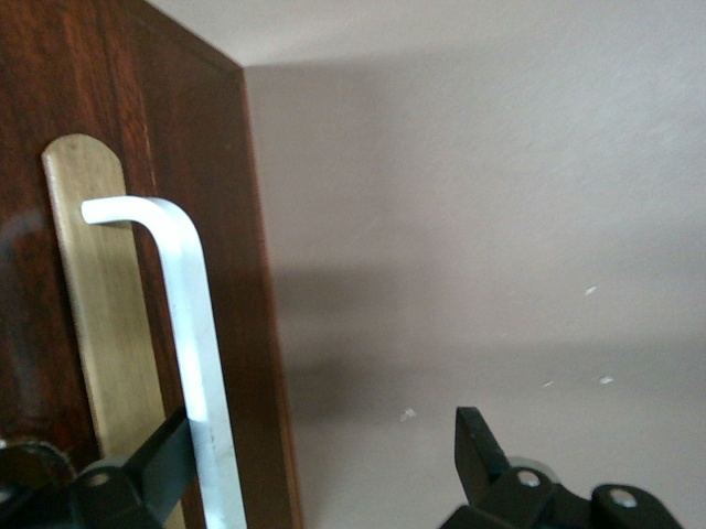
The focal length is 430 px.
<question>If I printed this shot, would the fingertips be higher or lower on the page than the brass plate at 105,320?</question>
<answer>lower</answer>
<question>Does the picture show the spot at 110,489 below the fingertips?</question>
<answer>yes</answer>
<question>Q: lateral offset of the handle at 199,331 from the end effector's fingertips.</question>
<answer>3.9 cm to the left</answer>
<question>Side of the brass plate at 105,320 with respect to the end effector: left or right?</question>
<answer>left</answer>
